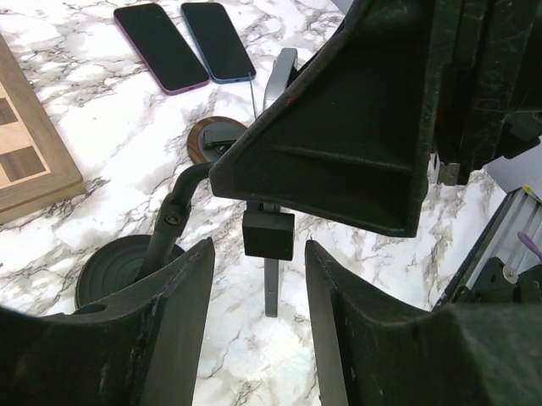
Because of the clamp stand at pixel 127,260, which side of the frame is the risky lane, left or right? left
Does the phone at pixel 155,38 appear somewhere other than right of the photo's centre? yes
